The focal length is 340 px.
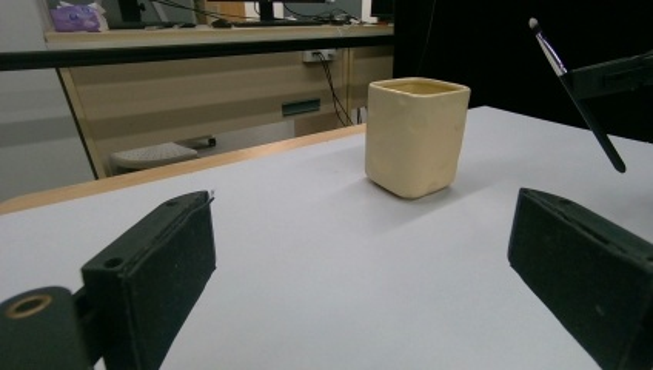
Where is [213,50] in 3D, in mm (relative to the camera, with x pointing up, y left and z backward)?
(415, 349, -1023)

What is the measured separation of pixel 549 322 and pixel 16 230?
1.445ft

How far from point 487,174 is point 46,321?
1.411ft

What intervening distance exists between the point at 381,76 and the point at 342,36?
0.384 meters

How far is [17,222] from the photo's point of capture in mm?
316

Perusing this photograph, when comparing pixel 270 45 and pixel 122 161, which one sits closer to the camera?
pixel 270 45

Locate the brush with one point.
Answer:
[602,136]

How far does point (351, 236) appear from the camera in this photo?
29.9 centimetres

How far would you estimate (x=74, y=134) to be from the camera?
45.84 inches

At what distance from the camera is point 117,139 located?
1273mm

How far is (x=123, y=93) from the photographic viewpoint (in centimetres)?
121.7

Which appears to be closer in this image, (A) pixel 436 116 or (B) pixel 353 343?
(B) pixel 353 343

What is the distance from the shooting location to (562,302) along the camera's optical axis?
0.078m

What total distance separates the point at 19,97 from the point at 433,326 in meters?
1.382

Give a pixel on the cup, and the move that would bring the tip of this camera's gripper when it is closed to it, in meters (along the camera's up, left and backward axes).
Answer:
[416,134], offset (0.055, -0.075, -0.203)

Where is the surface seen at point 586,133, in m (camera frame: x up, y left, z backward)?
(0.085, -0.424, -0.542)

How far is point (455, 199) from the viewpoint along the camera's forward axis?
1.166 ft

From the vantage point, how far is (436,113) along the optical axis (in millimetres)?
309
